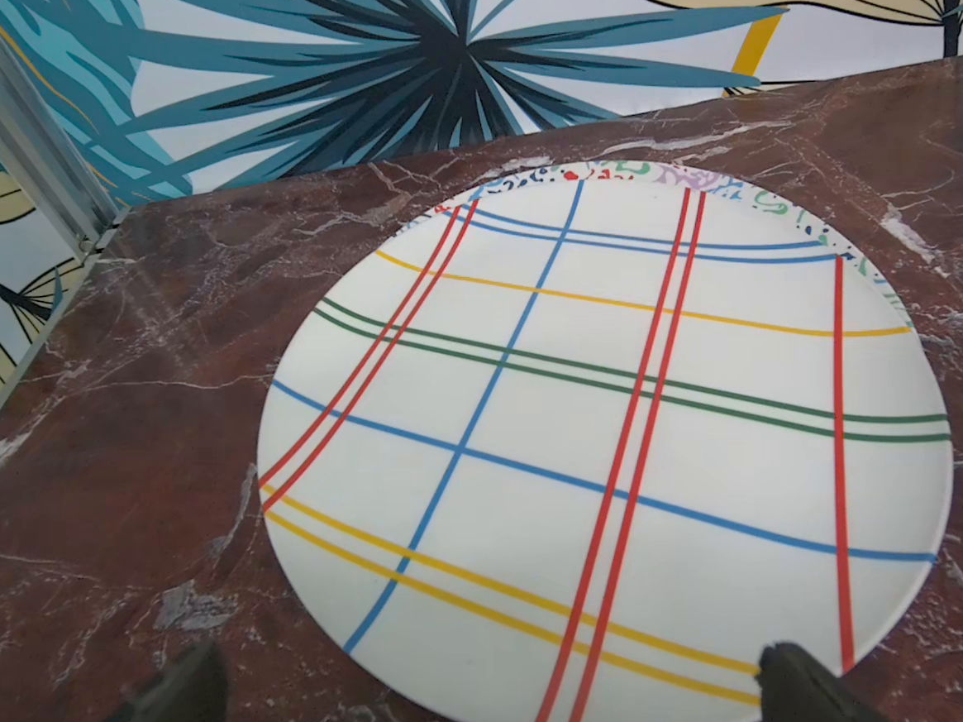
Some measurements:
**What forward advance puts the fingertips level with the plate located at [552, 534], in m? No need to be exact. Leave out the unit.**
0.08

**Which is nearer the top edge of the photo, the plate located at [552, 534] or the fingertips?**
the plate located at [552, 534]

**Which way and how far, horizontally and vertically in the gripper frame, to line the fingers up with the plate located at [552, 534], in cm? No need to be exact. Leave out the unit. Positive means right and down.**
2, 5

